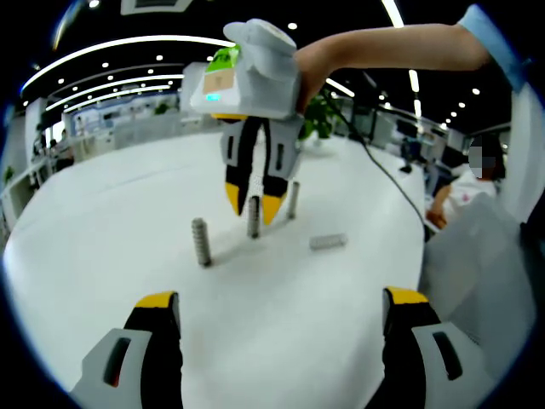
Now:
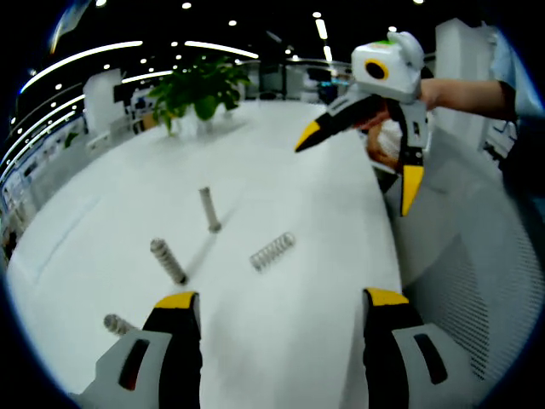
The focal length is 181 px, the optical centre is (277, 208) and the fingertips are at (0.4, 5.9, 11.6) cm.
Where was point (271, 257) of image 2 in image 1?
[326, 247]
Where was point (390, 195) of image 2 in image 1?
[429, 243]
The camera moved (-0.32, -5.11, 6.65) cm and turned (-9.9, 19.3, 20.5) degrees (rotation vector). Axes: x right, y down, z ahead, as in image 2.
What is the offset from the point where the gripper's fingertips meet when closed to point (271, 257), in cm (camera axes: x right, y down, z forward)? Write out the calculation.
Same point in image 1: (326, 247)
Lens distortion: small
Corrected for the turn = (326, 247) rotated by (9.9, -19.3, -20.5) degrees = (269, 207)
Parallax in y = 207 − 257 = -50 px
Pixels from centre = 207 − 208 = -1 px
Depth = (focal length × move down − pixels from centre × move ahead) / parallax = (181 × (-5.11) − (-1) × 6.65) / (-50) = (-924.91 − (-6.65)) / (-50) = -918.26 / (-50) = 18.4 cm
Right of the camera = (x − centre x) × depth / focal length = (271 − 277) × 18.4 / 181 = -0.6 cm
Down from the camera = (y − centre y) × depth / focal length = (257 − 208) × 18.4 / 181 = 5.0 cm
From the fingertips = (right, down, depth) − fingertips = (-0.6, 5.0, 18.4) − (0.4, 5.9, 11.6) = (-1.0, -0.9, 6.8) cm
Between the fingers? no
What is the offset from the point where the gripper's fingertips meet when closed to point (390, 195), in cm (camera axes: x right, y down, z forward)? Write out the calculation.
Same point in image 1: (429, 243)
Lens distortion: too large to triangulate
Estimated depth ≈ 26.4 cm
Right of the camera ≈ 19.1 cm
Down from the camera ≈ -2.2 cm
From the fingertips = (right, down, depth) − fingertips = (19.1, -2.2, 26.4) − (0.4, 5.9, 11.6) = (18.7, -8.1, 14.8) cm
Between the fingers? no
